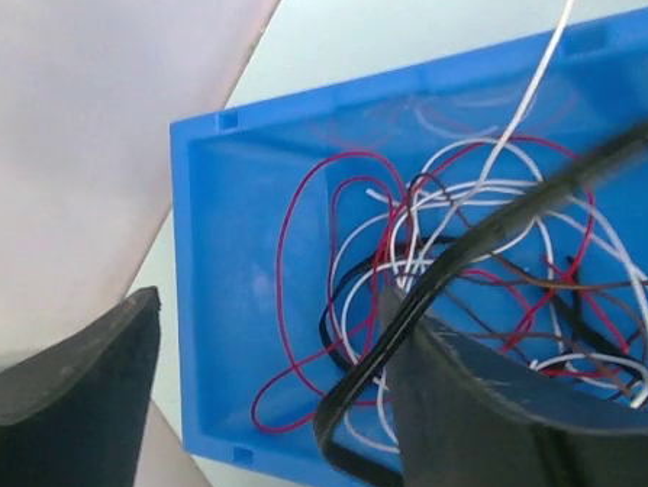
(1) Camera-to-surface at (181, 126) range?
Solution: I'd say 251 millimeters.
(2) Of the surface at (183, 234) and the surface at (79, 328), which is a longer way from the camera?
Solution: The surface at (79, 328) is farther.
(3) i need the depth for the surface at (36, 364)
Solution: About 89 millimeters.
